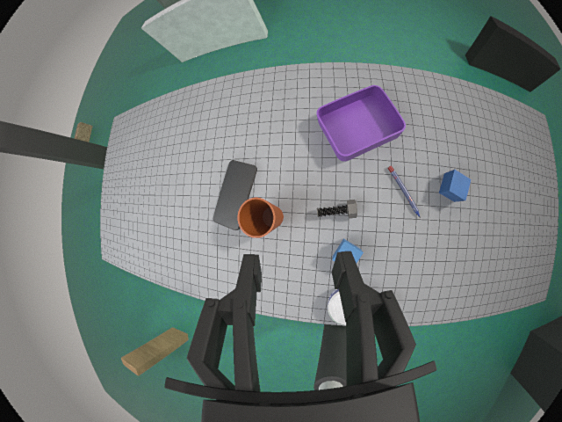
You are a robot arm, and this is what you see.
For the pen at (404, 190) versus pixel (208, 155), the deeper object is pixel (208, 155).
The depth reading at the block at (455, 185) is 0.299 metres.
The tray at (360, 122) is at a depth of 0.391 metres.
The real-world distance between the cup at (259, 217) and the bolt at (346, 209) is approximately 0.177 metres.
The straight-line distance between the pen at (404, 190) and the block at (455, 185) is 0.111 metres.
